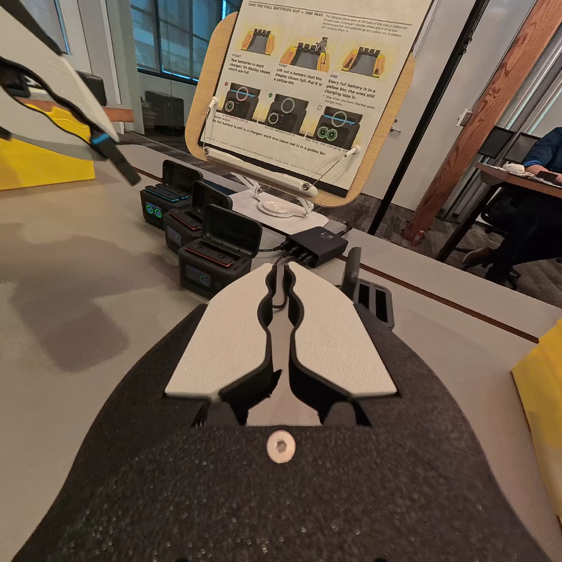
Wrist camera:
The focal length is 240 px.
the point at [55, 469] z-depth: 0.142 meters
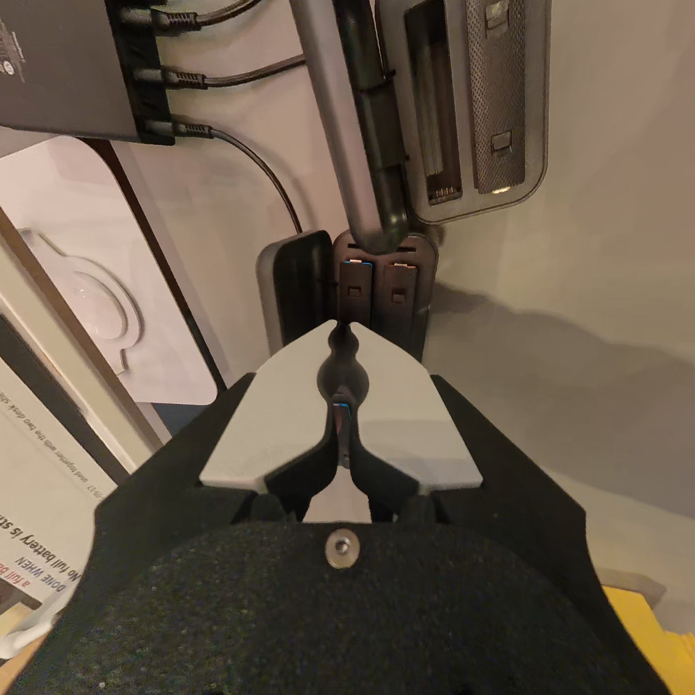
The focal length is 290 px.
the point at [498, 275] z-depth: 0.167 meters
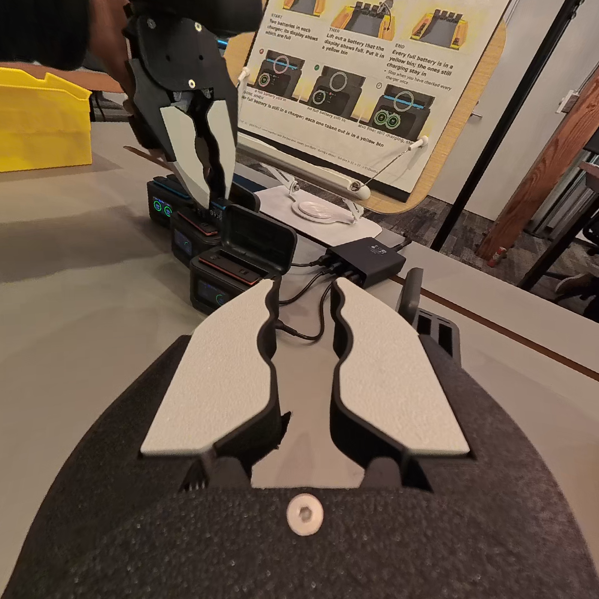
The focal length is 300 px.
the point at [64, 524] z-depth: 0.052 meters
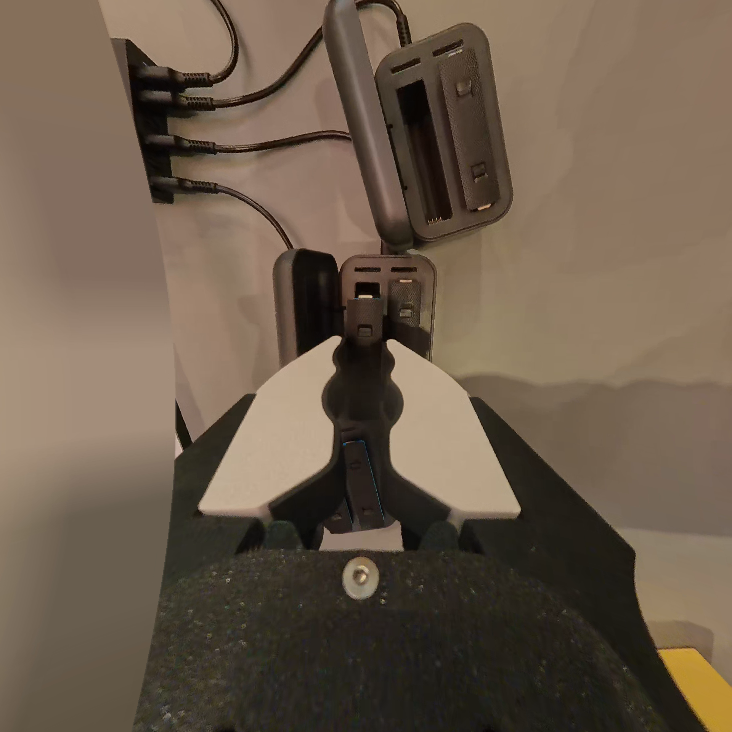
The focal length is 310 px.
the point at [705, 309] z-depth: 0.188 meters
